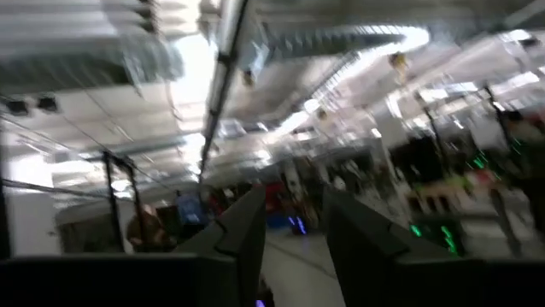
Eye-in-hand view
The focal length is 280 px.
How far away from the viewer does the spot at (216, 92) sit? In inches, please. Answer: It's roughly 83.3 inches from the lens.
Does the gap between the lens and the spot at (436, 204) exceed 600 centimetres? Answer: no
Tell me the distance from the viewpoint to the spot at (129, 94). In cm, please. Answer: That's 288.3 centimetres.
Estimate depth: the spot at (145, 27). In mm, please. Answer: About 1856 millimetres from the camera.
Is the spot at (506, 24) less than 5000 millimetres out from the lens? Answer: yes
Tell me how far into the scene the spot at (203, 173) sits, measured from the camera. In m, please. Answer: It's roughly 5.036 metres from the lens.
